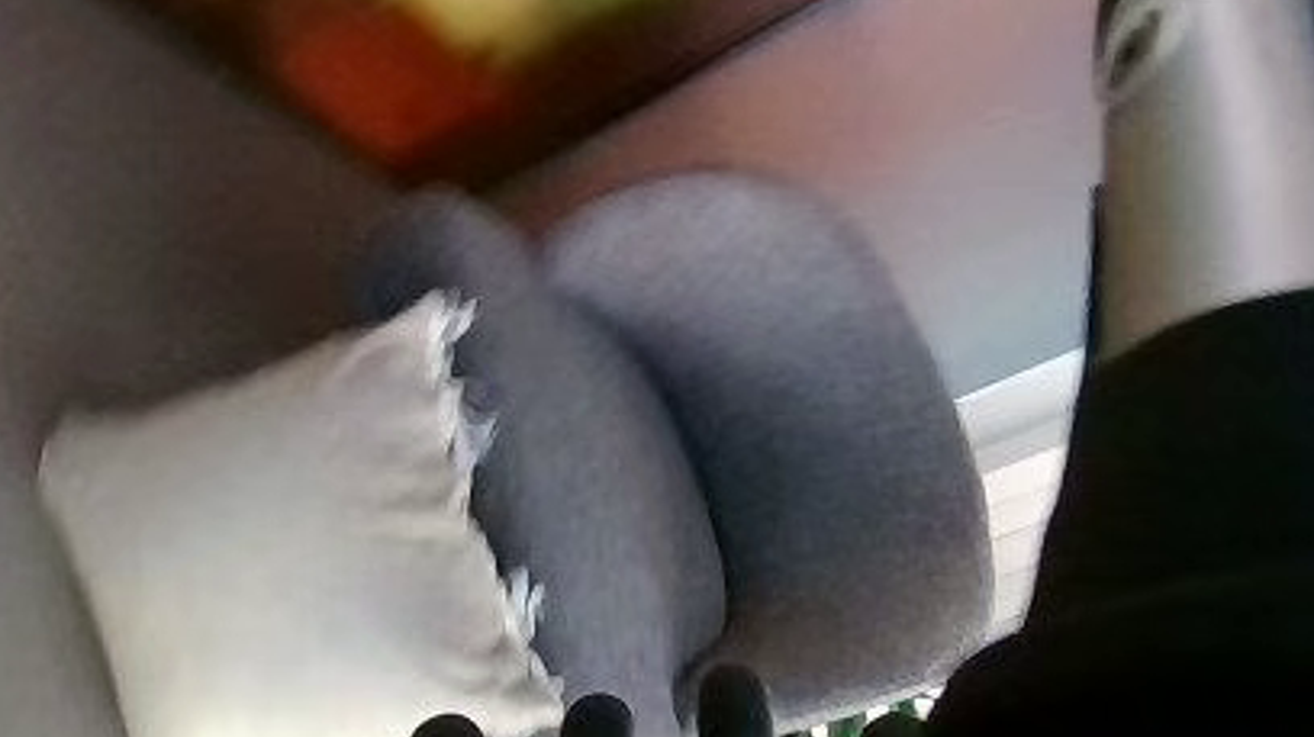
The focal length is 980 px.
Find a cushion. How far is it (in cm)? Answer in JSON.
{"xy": [275, 568], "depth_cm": 82.0}
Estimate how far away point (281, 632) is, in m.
0.822
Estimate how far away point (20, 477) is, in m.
0.904
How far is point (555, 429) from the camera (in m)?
1.011
